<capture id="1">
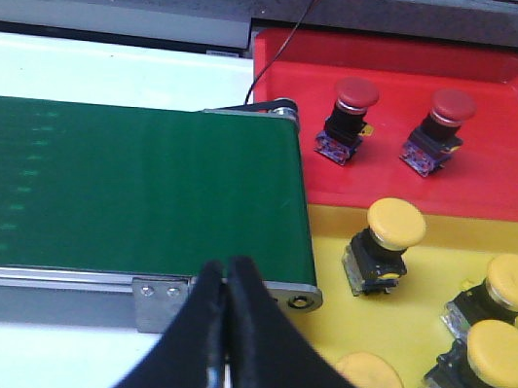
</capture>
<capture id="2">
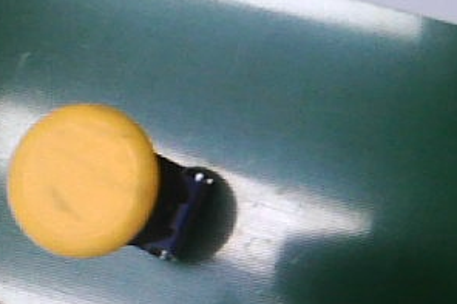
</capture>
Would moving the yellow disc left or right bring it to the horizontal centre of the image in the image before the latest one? left
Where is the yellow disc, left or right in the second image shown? left
